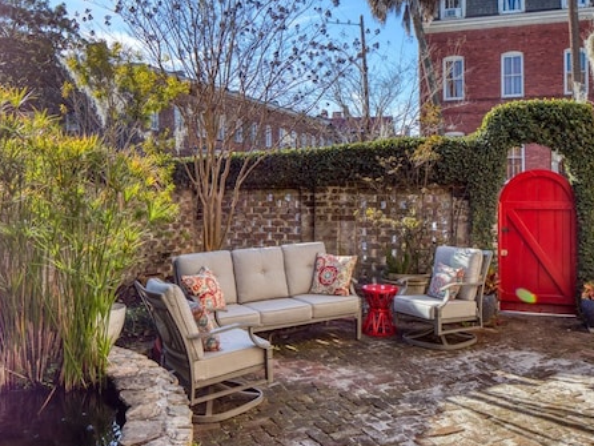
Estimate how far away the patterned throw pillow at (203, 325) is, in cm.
386.5
